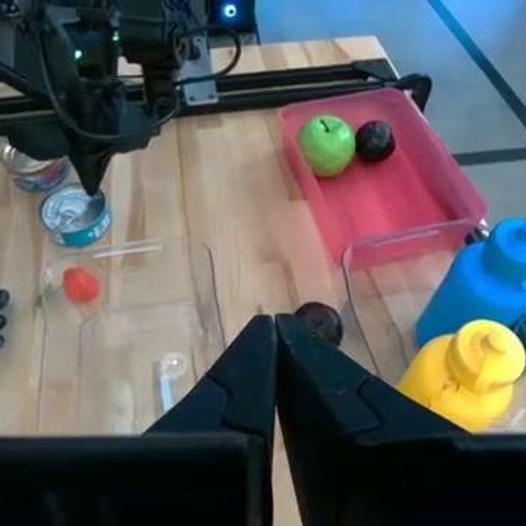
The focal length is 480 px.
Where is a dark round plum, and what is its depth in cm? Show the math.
Pixel: (374, 133)
Opposite edges: (368, 123), (380, 159)
Span in pixels = √((380 − 368)² + (159 − 123)²) = 38 px
True span ≈ 5.3 cm
Distance from the camera = focal length × true span / span in pixels = 480 × 5.3 / 38 = 66.9 cm
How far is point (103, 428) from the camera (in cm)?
47.6
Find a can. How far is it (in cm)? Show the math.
Pixel: (75, 212)
Opposite edges: (45, 225), (107, 204)
Span in pixels = √((107 − 45)² + (225 − 204)²) = 65 px
True span ≈ 8.0 cm
Distance from the camera = focal length × true span / span in pixels = 480 × 8.0 / 65 = 59.1 cm
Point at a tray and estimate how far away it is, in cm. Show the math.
Pixel: (409, 192)
Opposite edges: (300, 187), (443, 146)
Span in pixels = √((443 − 300)² + (187 − 146)²) = 149 px
True span ≈ 19.8 cm
Distance from the camera = focal length × true span / span in pixels = 480 × 19.8 / 149 = 63.8 cm
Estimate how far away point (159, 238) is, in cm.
61.7
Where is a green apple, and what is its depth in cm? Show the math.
Pixel: (325, 136)
Opposite edges: (311, 118), (344, 167)
Span in pixels = √((344 − 311)² + (167 − 118)²) = 59 px
True span ≈ 7.8 cm
Distance from the camera = focal length × true span / span in pixels = 480 × 7.8 / 59 = 63.5 cm
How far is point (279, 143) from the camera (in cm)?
72.4
